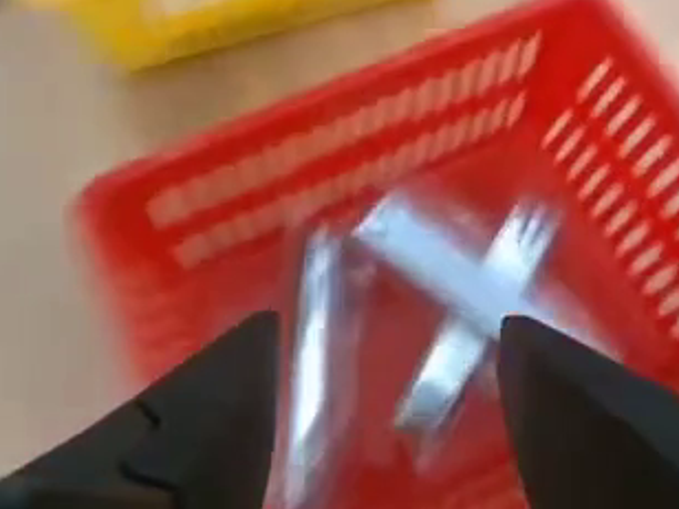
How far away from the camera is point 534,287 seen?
0.21 meters

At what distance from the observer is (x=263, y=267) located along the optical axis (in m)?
0.22

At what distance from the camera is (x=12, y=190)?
234 millimetres

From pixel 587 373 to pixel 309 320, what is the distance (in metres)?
0.13

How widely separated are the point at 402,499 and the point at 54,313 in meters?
0.12

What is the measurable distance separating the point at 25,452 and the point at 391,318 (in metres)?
0.11

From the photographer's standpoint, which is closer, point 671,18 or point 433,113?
point 433,113

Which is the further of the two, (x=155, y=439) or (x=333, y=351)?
(x=333, y=351)

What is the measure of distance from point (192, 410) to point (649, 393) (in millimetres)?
48

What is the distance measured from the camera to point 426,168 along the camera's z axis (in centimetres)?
22.7

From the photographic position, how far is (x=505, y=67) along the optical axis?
0.670 feet

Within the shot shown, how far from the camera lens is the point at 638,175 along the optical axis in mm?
202

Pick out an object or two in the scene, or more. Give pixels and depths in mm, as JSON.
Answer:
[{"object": "red basket", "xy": [640, 236], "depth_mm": 209}]

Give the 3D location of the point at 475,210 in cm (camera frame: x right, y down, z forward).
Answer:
(4.3, -1.4, 22.6)

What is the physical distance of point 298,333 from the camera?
20.5 cm

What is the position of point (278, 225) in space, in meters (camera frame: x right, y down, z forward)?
(-0.018, -0.009, 0.217)

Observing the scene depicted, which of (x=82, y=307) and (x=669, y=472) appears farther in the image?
(x=82, y=307)

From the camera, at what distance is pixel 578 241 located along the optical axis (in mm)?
225
